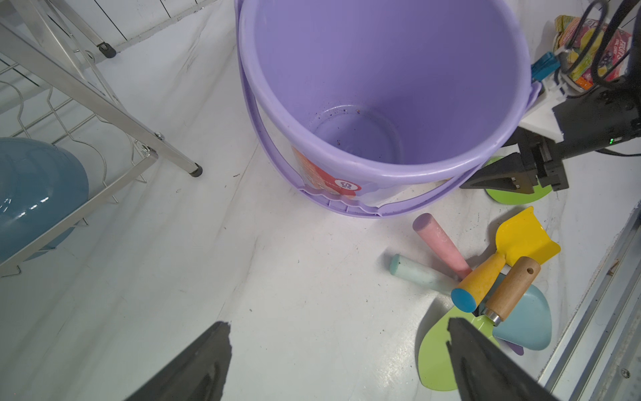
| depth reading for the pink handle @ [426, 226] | 249 millimeters |
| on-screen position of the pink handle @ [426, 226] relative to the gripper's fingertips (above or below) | above |
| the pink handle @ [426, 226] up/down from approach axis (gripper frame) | down 47 millimeters |
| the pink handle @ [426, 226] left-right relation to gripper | right |
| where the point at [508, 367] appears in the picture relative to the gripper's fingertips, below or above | below |
